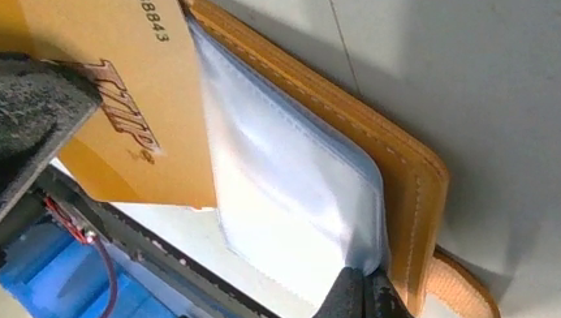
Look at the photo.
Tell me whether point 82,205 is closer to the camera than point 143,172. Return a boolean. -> False
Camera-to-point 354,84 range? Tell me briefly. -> Around 95 millimetres.
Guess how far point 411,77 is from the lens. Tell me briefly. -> Looks like 83 millimetres.
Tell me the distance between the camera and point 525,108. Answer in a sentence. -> The depth is 71 millimetres.
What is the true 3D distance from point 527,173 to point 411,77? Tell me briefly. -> Looks like 23 millimetres.
